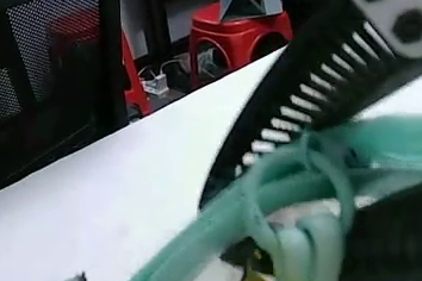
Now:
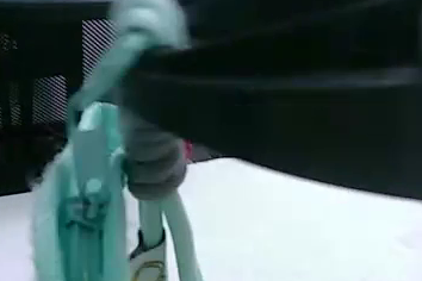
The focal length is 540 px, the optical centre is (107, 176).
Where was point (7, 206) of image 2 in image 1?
out of view
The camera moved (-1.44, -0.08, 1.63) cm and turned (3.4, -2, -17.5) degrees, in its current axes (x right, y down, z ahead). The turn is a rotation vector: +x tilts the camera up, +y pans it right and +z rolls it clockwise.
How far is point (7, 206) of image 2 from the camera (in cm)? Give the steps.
Match in image 1: out of view, so can't triangulate
Depth ≈ 46.3 cm
